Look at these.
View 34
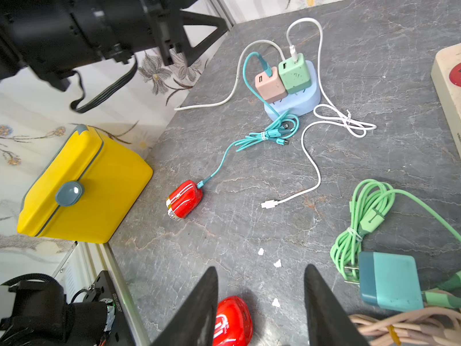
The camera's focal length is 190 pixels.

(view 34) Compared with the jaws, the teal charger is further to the right in the image.
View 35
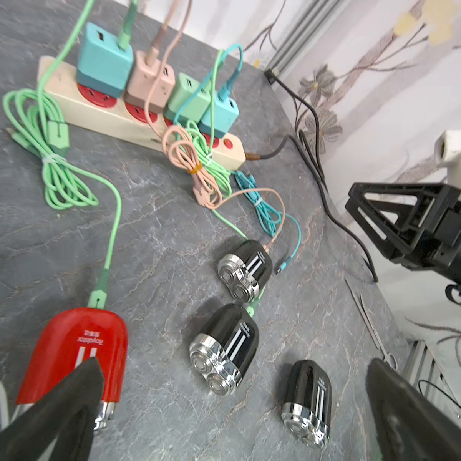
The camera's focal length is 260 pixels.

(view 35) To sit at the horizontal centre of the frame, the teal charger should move right.
